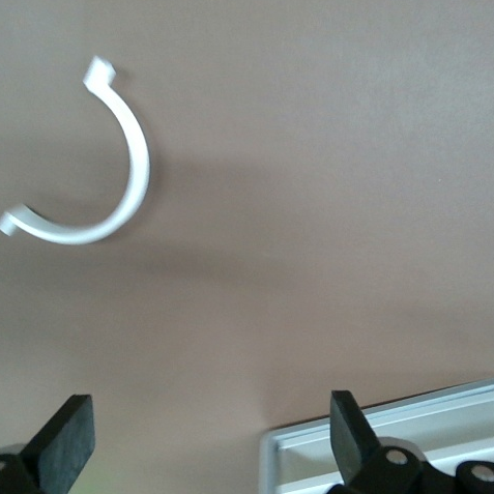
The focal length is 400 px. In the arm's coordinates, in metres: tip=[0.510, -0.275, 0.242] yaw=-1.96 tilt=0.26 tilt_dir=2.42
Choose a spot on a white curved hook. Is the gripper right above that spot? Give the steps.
White curved hook: pixel (19, 216)
Where the gripper would land: (249, 231)
Error right in the image ≈ -0.226 m
Error up in the image ≈ 0.019 m
Image right, in the arm's axes = (cos(yaw), sin(yaw)) = (cos(-1.96), sin(-1.96)) = (-0.379, -0.925)
Image up, in the arm's axes = (-sin(yaw), cos(yaw)) = (0.925, -0.379)
Move = error right × image right + error up × image up = -0.226 × (-0.379, -0.925) + 0.019 × (0.925, -0.379) = (0.103, 0.202) m
Target = tip + move = (0.510, -0.275) + (0.103, 0.202) = (0.613, -0.073) m
Distance to move = √(0.103² + 0.202²) = 0.227 m
Lined up (within 0.02 m)? 0.227 ≥ 0.02, so no
